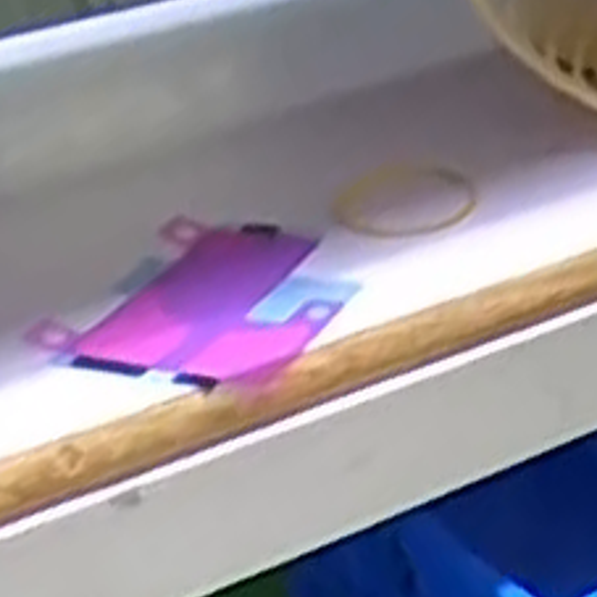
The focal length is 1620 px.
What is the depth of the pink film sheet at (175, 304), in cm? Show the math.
Opposite edges: (32, 342), (358, 287)
True size ≈ 8.8 cm
Size in pixels = √((358 - 32)² + (342 - 287)²) = 331 px
Depth = focal length × true size / size in pixels = 1620 × 8.8 / 331 = 43.1 cm
